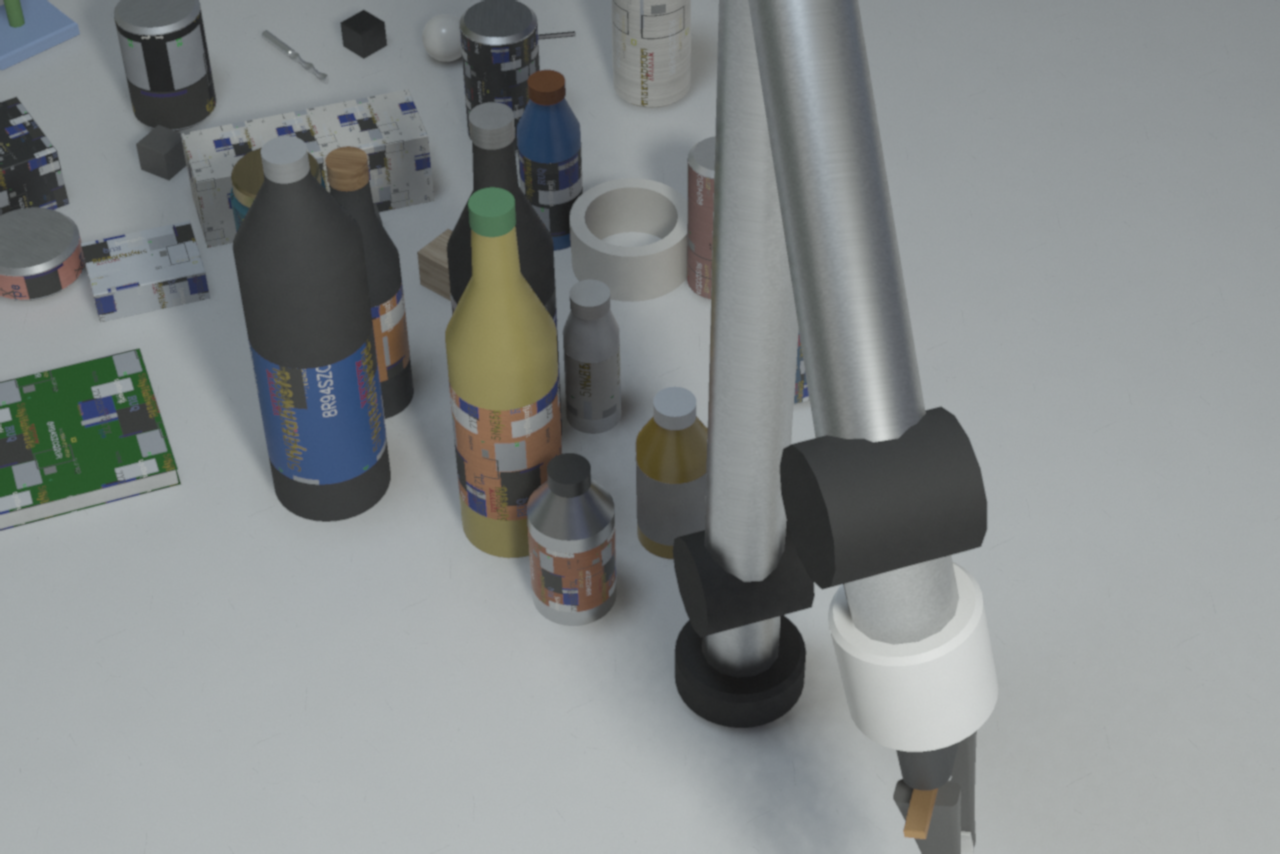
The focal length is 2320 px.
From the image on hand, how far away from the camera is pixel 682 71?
6.708 ft

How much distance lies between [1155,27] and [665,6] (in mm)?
483

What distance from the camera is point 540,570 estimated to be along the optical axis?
1.607 meters

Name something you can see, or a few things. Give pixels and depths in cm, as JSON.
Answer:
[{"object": "bottle", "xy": [312, 342], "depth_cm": 158.4}]

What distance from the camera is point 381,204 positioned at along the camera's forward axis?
195.7 centimetres

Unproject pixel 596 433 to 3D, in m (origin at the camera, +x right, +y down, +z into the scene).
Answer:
(-0.033, 0.005, 1.772)

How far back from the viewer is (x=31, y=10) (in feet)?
7.067

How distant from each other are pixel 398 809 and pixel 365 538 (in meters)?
0.246

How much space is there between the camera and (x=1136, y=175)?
1989 mm

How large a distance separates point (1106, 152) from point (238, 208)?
756 mm

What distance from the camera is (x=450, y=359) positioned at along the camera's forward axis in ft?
5.152

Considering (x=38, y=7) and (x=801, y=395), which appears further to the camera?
(x=38, y=7)

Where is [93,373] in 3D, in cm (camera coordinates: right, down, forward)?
(-42.5, -4.2, 180.0)

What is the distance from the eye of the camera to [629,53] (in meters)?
2.022

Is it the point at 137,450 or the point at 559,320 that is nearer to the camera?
the point at 137,450

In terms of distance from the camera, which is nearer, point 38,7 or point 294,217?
point 294,217

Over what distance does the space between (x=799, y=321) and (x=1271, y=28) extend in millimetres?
1227

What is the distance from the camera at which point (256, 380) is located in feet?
5.389
